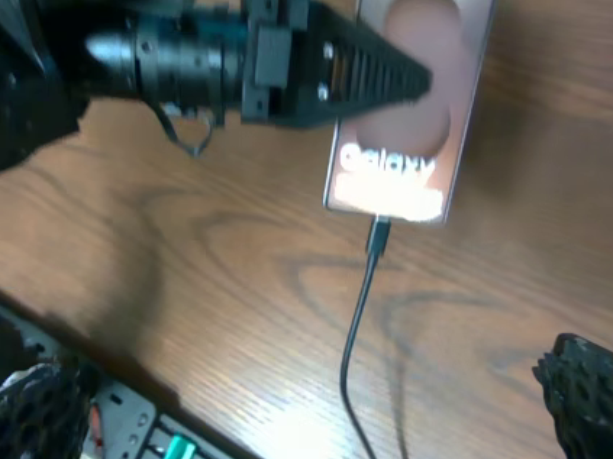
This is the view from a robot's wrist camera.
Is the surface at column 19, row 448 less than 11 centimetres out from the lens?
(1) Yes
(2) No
(1)
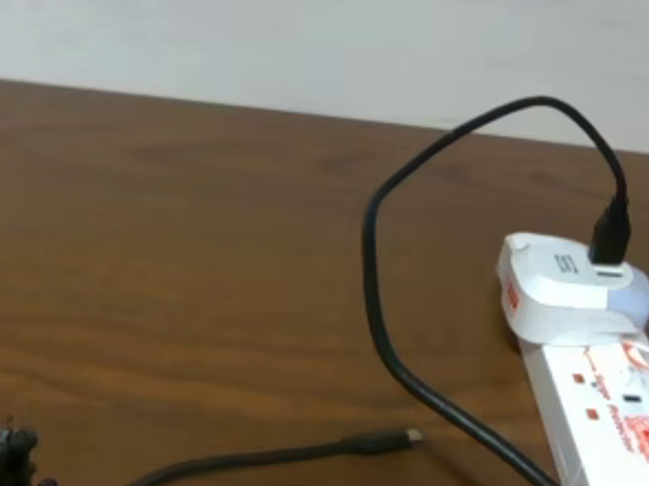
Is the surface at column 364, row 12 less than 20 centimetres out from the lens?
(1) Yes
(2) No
(2)
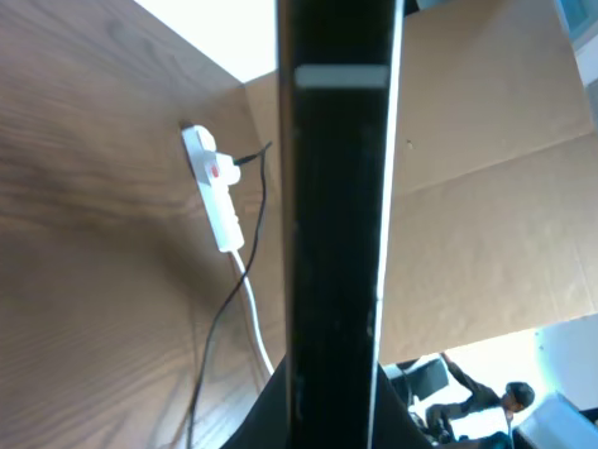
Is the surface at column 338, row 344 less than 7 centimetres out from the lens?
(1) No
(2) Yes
(2)
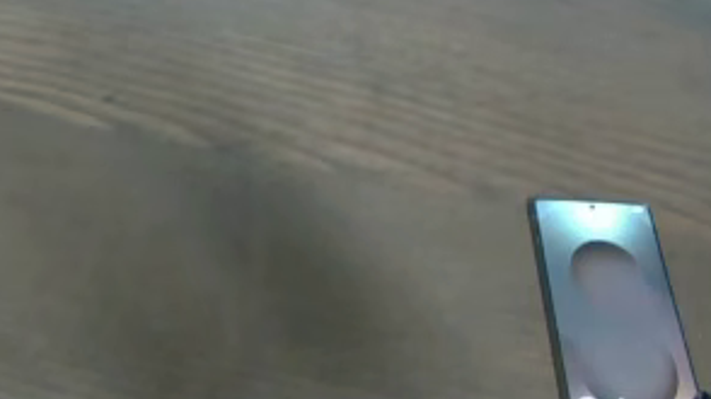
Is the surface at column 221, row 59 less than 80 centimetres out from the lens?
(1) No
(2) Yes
(2)
